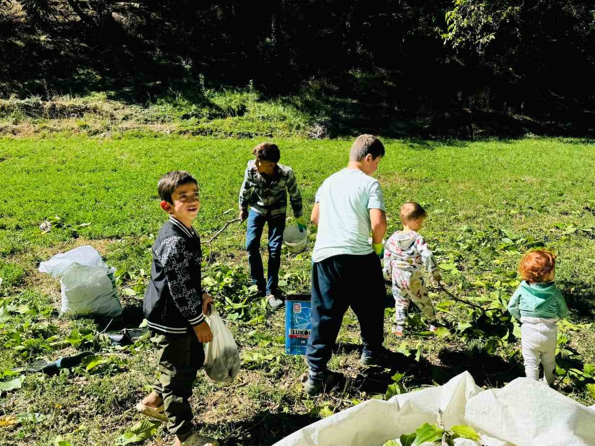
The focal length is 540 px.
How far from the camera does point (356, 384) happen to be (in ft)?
13.0

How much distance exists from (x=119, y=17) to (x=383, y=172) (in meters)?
17.1

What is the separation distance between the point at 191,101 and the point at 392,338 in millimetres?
14847

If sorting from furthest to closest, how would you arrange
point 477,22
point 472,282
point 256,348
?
point 477,22 → point 472,282 → point 256,348

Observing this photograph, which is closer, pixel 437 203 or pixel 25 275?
pixel 25 275

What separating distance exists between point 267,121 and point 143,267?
37.4 ft

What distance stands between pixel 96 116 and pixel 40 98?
2401mm

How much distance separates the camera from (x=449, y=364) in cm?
418

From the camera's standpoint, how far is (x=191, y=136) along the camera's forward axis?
50.7ft

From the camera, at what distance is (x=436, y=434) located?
2.62 metres

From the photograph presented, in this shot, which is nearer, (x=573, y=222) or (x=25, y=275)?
(x=25, y=275)

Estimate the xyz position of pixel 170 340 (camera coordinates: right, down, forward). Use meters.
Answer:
(-0.72, 0.68, 3.16)

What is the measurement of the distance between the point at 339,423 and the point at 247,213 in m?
3.16

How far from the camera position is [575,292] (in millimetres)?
5484

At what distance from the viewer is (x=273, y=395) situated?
381 centimetres

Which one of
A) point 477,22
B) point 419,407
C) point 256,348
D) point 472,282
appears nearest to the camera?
point 419,407

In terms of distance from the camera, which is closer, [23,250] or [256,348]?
[256,348]

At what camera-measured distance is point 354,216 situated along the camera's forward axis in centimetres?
363

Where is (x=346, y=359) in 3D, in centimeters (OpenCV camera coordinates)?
(39, 109, 429)

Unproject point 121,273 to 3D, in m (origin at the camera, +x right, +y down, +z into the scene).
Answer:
(-1.91, 0.55, 6.04)

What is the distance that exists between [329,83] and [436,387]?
1890 centimetres

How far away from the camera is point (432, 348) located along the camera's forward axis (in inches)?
174

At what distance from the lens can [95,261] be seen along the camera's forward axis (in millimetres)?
5168
